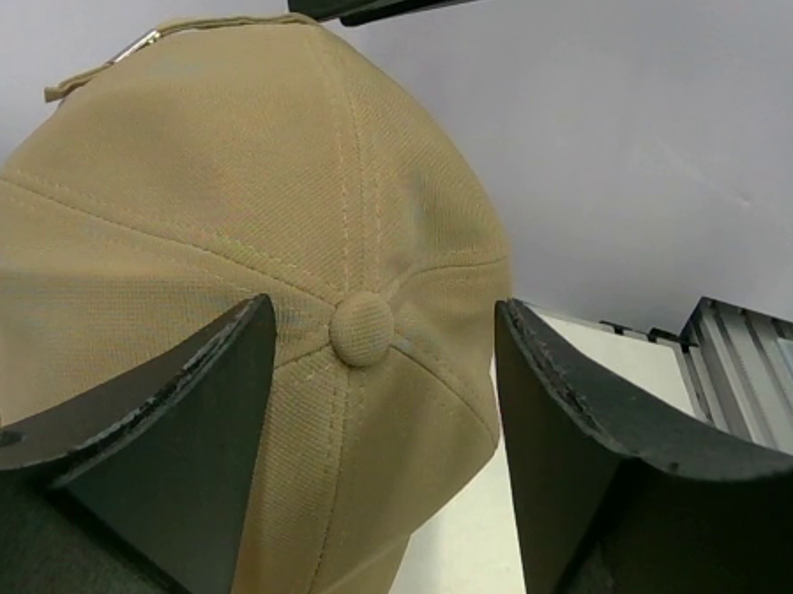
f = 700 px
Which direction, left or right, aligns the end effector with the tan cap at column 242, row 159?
left
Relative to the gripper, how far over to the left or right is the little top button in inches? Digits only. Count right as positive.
-0.2
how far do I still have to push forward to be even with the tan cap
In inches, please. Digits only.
1.5
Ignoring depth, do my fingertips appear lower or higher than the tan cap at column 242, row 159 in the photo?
lower
